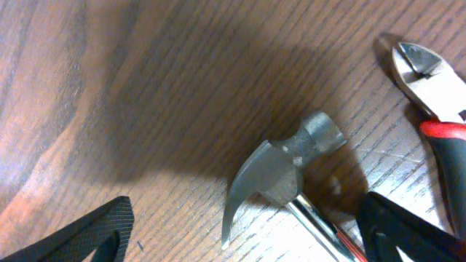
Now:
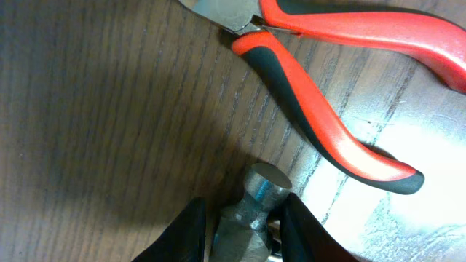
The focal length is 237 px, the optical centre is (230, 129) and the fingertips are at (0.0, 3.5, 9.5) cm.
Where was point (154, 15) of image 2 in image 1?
[355, 72]
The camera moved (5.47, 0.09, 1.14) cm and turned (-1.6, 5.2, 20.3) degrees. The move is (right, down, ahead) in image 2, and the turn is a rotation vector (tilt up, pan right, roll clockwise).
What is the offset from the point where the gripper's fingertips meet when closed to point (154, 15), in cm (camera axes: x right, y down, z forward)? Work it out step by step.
In image 1: (355, 72)
Lens distortion: small
With the camera's turn undone = (355, 72) rotated by (1.6, -5.2, -20.3) degrees = (303, 32)
Disparity in x = 303 - 154 = 149 px
Pixels from centre = 303 - 230 = 73 px
Depth = (focal length * move right - pixels from centre * move ahead) / disparity = (237 * 5.47 - 73 * 1.14) / 149 = (1296.39 - 83.22) / 149 = 1213.17 / 149 = 8.1 cm
Right of the camera = (x - centre x) * depth / focal length = (154 - 230) * 8.1 / 237 = -2.6 cm
Down from the camera = (y - centre y) * depth / focal length = (15 - 129) * 8.1 / 237 = -3.9 cm
Offset = (right, down, depth) - fingertips = (-2.6, -3.9, 8.1) - (0.0, 3.5, 9.5) = (-2.6, -7.4, -1.4) cm
Between the fingers? no
